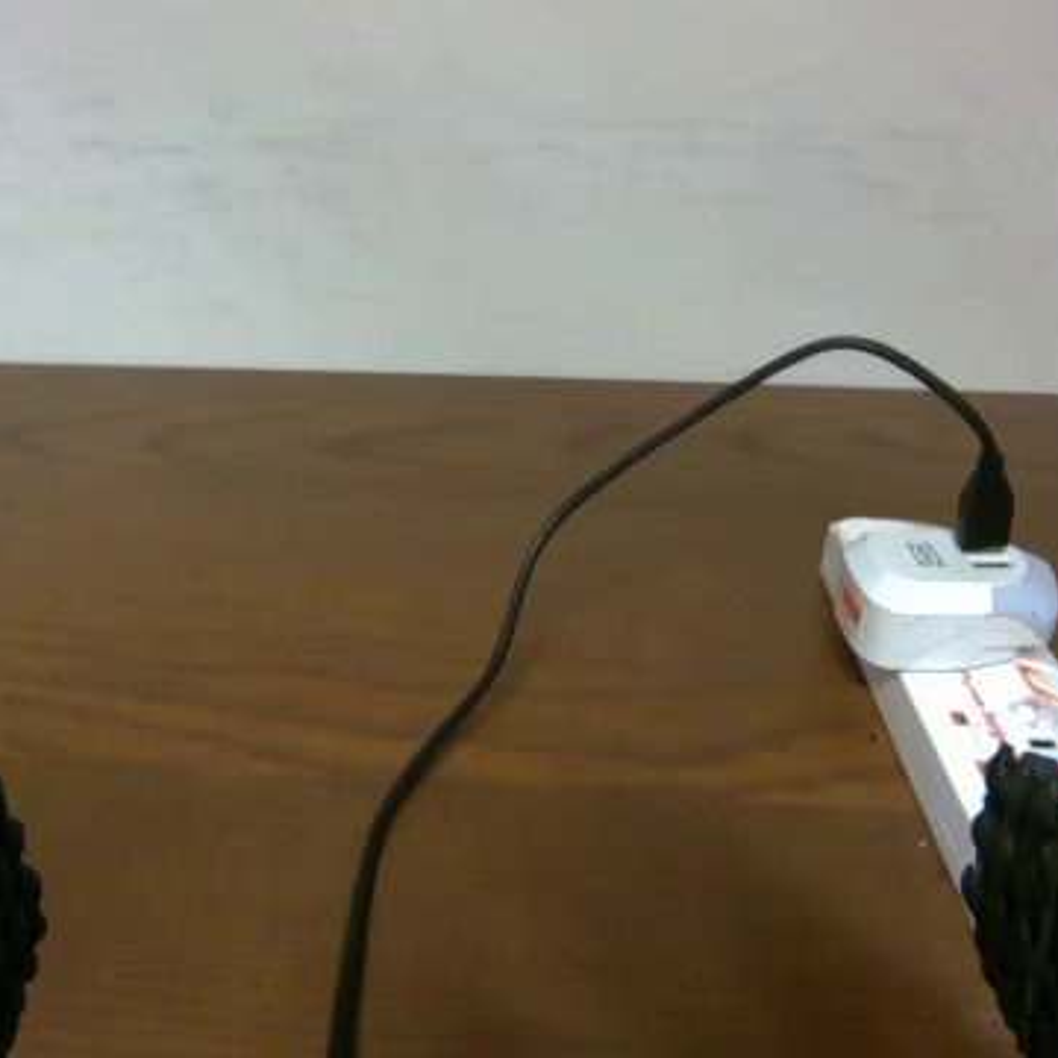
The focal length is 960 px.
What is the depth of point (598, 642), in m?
0.383
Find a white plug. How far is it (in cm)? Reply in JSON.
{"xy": [944, 606], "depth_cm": 31.4}
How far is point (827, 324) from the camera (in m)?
0.588
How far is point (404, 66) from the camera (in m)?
0.524
